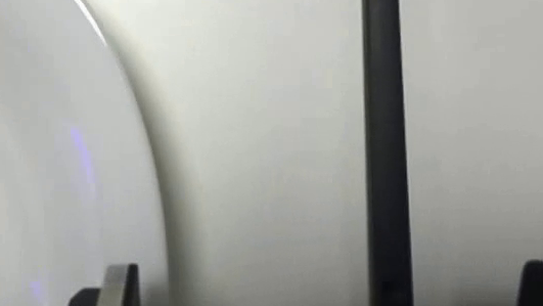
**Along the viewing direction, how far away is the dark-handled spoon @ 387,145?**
That's 0.213 m.

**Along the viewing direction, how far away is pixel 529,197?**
That's 0.222 m.

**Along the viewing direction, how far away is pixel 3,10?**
That's 0.180 m.

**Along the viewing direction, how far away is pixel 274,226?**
That's 0.216 m.

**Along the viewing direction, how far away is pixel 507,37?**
That's 0.218 m.

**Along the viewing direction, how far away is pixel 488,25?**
That's 0.218 m.

